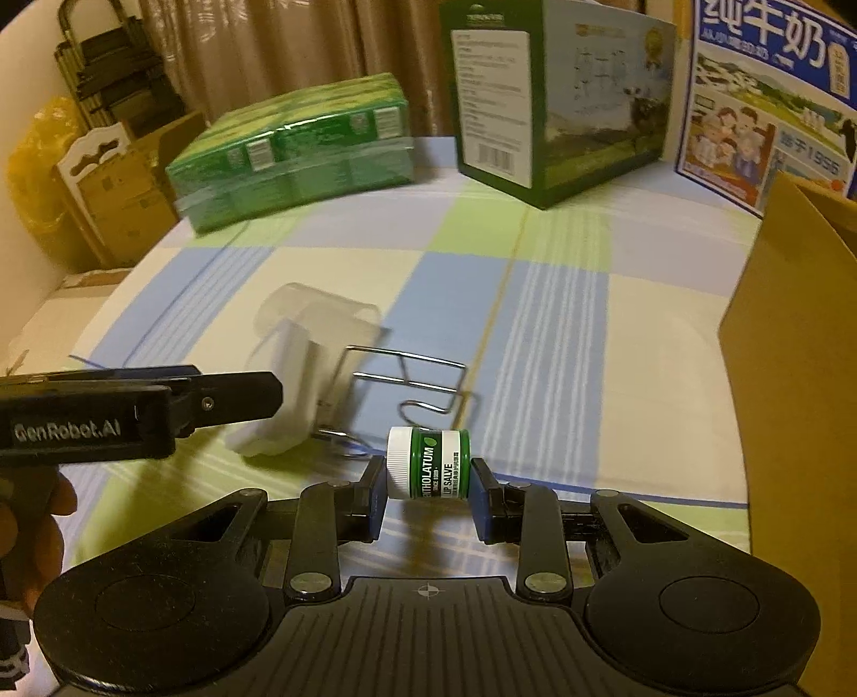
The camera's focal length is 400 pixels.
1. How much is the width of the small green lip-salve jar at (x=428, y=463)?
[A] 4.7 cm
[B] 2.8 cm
B
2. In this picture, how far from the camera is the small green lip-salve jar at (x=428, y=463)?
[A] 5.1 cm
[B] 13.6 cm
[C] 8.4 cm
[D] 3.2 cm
B
